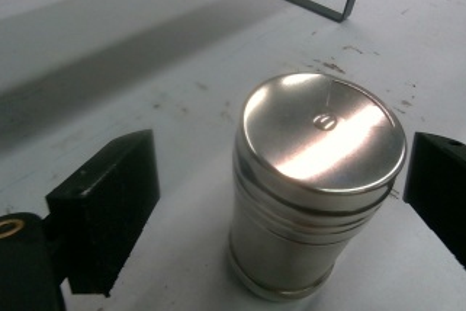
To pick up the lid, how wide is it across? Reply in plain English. 0.04 m wide.
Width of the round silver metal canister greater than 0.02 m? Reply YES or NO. YES
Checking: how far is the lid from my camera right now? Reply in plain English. Depth: 0.07 m.
